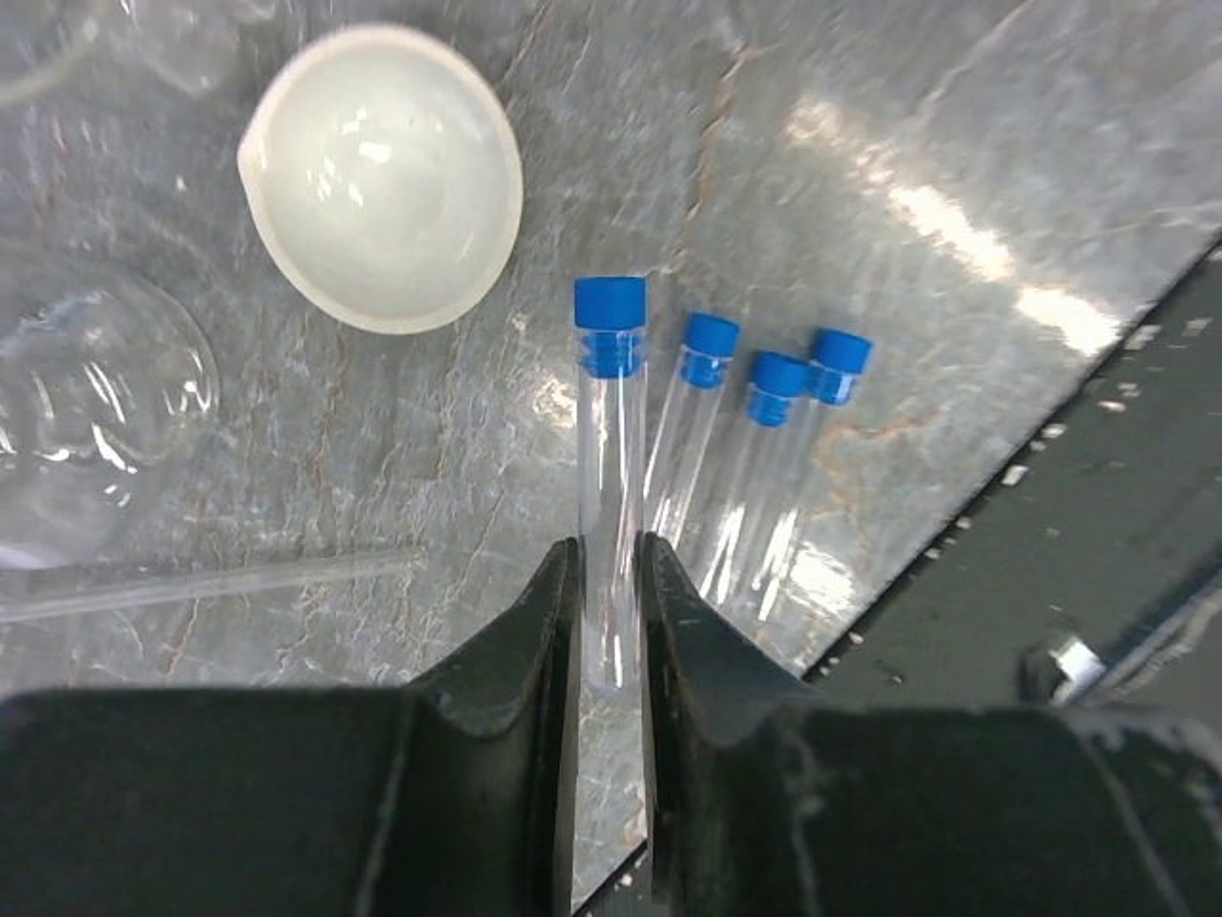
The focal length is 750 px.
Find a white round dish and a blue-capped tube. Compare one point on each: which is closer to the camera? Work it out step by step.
White round dish: at (379, 163), depth: about 17.4 cm
Blue-capped tube: at (608, 304), depth: about 12.5 cm
Compare the depths: 12.5 < 17.4
Closer: blue-capped tube
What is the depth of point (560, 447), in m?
0.21
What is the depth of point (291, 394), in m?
0.21
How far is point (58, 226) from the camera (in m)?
0.20
